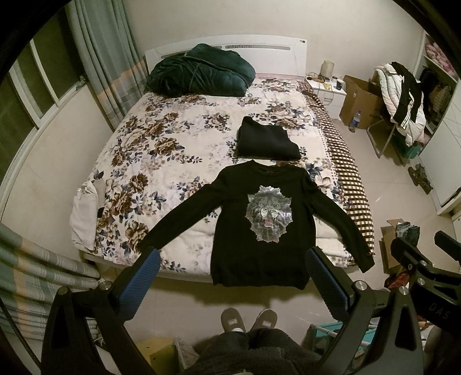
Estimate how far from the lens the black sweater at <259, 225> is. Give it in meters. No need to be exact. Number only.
0.76
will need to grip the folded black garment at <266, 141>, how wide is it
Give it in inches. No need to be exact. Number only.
12
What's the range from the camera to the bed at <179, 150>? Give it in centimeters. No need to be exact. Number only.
101
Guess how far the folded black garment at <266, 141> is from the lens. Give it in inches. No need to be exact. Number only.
36
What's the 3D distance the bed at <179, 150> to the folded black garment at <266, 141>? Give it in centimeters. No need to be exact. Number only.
52
